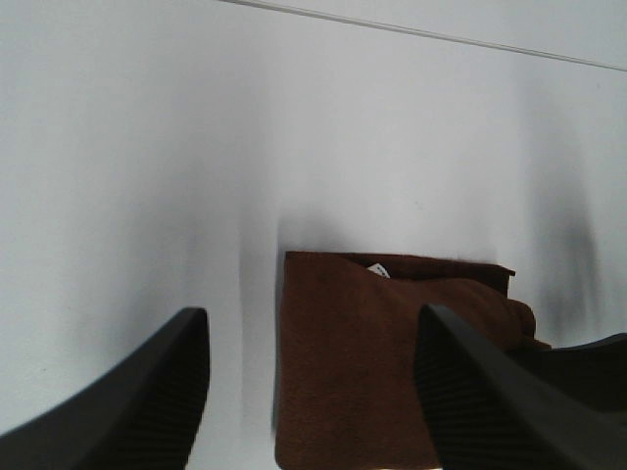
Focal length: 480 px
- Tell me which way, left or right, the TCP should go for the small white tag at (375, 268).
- right
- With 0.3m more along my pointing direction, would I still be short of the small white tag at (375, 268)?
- no
